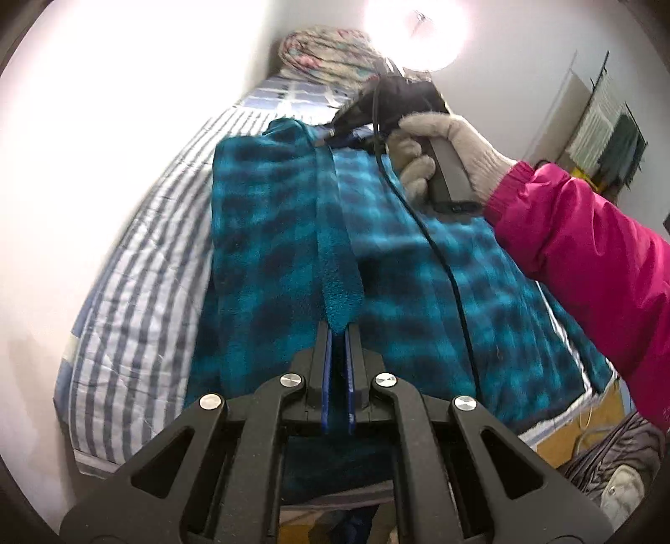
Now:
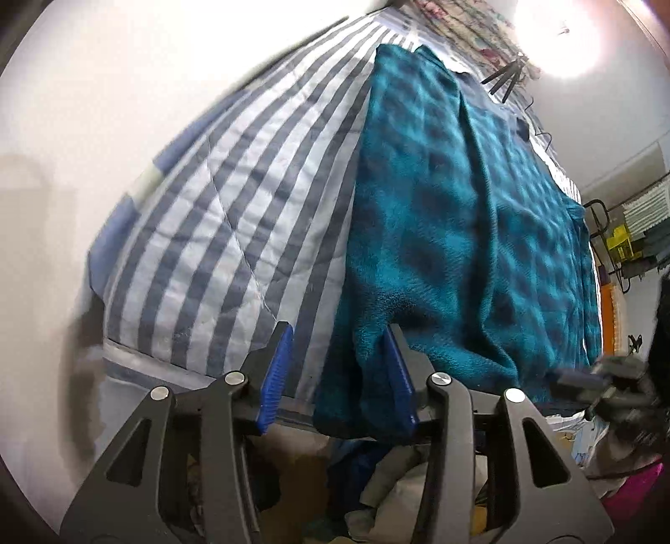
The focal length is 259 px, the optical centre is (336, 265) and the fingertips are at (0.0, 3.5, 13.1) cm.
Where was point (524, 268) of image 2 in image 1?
[415, 306]
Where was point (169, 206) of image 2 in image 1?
[82, 365]
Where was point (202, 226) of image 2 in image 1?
[101, 375]
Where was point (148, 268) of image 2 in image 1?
[81, 405]
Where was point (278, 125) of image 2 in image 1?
[134, 281]
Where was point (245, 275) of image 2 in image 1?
[130, 403]
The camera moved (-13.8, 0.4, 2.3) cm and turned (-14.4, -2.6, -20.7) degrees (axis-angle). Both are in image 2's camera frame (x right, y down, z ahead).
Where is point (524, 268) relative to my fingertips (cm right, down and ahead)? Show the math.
Same point in image 1: (415, 306)
Lens distortion: too large to triangulate
Depth: about 24.5 cm
Right of the camera: about 22.1 cm
Down from the camera: about 0.3 cm
From the fingertips = (right, down, depth) - fingertips = (22.1, 0.3, 24.5) - (0.0, 3.5, 13.1) = (22.1, -3.2, 11.4) cm
Would the fingertips close on that exact spot? no
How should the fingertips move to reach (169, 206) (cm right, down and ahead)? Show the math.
Same point in image 1: (82, 365)
Lens distortion: too large to triangulate
Depth: about 13.3 cm
Right of the camera: about -10.4 cm
Down from the camera: about -3.7 cm
From the fingertips = (right, down, depth) - fingertips = (-10.4, -3.7, 13.3) - (0.0, 3.5, 13.1) = (-10.4, -7.2, 0.2) cm
Would the fingertips close on that exact spot? no
